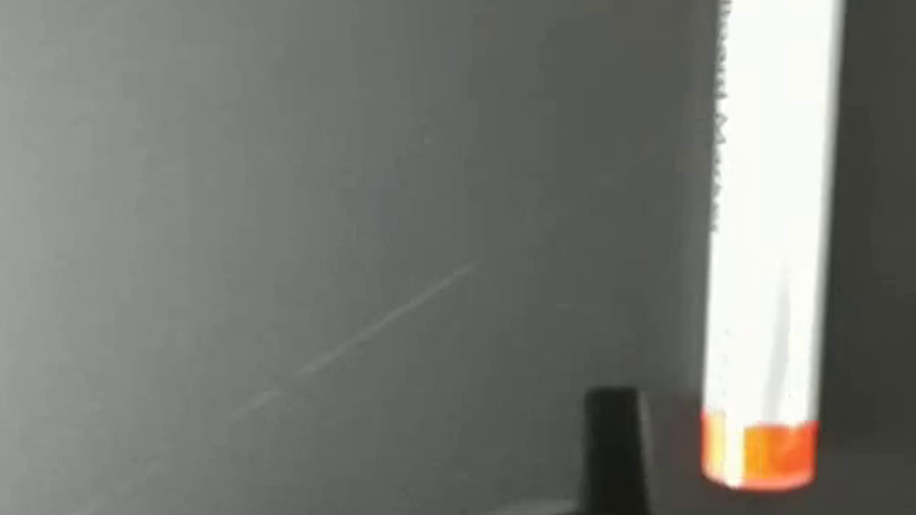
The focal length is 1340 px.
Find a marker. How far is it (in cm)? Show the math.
Position in the image: (774, 188)
Opposite edges: (715, 71), (837, 78)
Size in the image = sqrt((837 - 715)**2 + (78 - 71)**2) = 122 px
Actual size ~ 1.7 cm
Depth = focal length * actual size / size in the image = 1340 * 1.7 / 122 = 18.7 cm
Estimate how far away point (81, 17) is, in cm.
19.2
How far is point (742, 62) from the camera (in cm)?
19.1
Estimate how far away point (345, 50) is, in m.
0.195
